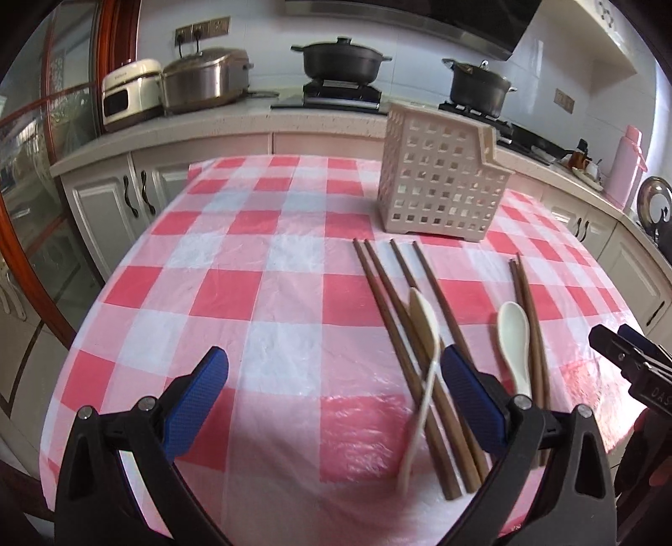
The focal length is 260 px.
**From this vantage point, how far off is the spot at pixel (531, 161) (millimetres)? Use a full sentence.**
From where the picture was taken, the spot at pixel (531, 161) is about 480 millimeters away.

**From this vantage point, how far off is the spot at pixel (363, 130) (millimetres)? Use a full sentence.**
From where the picture was taken, the spot at pixel (363, 130) is about 453 millimeters away.

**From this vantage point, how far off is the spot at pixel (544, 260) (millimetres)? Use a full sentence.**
From where the picture was taken, the spot at pixel (544, 260) is about 304 millimeters away.

